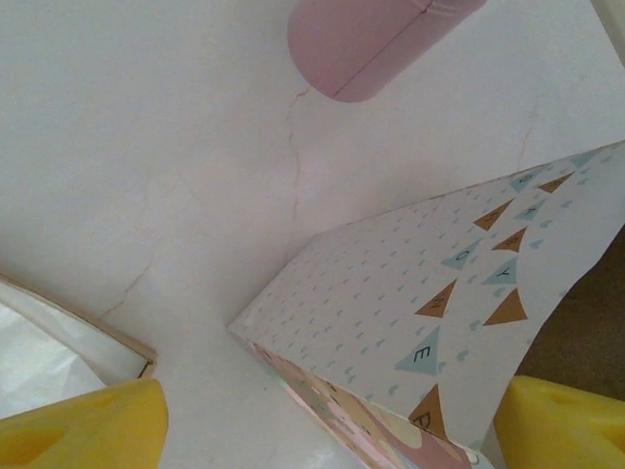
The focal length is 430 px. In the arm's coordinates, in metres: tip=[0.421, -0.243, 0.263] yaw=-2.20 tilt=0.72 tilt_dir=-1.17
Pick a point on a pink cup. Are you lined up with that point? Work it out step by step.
Pink cup: at (358, 31)
Where the gripper would land if it went straight down: (195, 336)
Offset right in the image ~ 0.093 m
Offset up in the image ~ 0.211 m
Image right, in the arm's axes = (cos(yaw), sin(yaw)) = (cos(-2.20), sin(-2.20)) = (-0.589, -0.808)
Image up, in the arm's axes = (-sin(yaw), cos(yaw)) = (0.808, -0.589)
Move = offset right * image right + offset up * image up = 0.093 * (-0.589, -0.808) + 0.211 * (0.808, -0.589) = (0.116, -0.199) m
New position = tip + move = (0.421, -0.243) + (0.116, -0.199) = (0.537, -0.442) m
Length of the move = sqrt(0.116**2 + (-0.199)**2) = 0.230 m
Lined up (within 0.02 m)? 0.230 >= 0.02, so no
